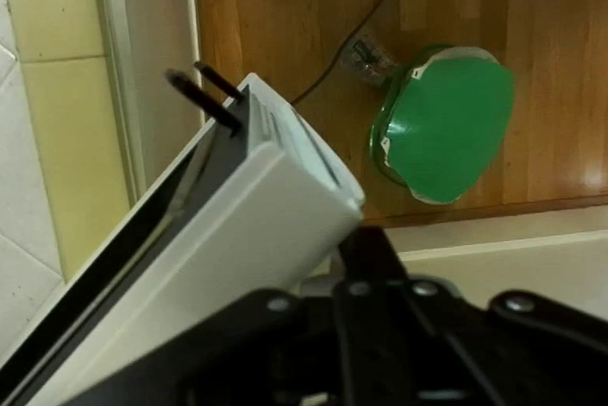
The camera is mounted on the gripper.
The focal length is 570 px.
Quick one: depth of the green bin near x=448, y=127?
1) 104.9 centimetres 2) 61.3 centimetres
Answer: 1
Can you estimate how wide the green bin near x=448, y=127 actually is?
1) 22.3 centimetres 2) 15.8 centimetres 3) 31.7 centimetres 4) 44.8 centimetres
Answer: 1
